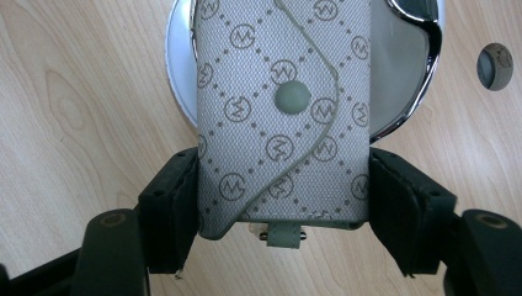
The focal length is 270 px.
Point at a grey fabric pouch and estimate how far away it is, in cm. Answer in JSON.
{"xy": [283, 100], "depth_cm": 8.3}
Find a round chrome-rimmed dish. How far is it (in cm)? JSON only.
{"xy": [401, 74], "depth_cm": 13.9}
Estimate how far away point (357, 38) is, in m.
0.085
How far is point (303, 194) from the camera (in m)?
0.085
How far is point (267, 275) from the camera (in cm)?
23.0
